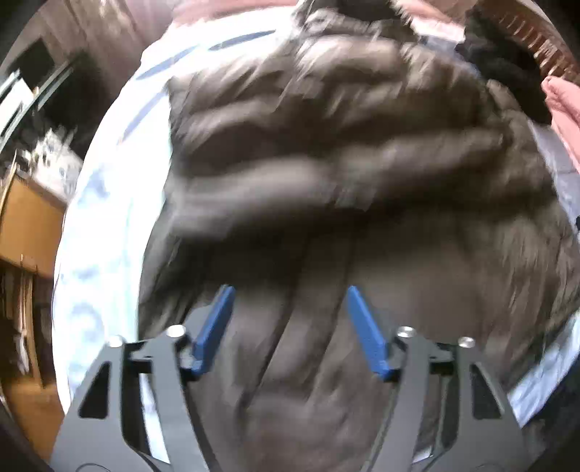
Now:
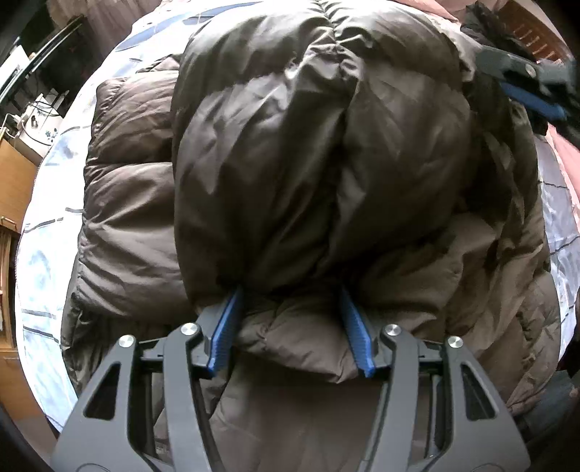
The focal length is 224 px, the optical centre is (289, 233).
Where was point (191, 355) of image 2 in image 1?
on the gripper
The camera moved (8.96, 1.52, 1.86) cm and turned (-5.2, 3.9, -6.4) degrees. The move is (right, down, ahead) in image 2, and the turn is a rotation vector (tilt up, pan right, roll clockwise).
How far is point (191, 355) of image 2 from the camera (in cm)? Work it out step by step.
Same point in image 1: it moves with the camera, so can't triangulate
Estimated depth ~ 6.2 cm
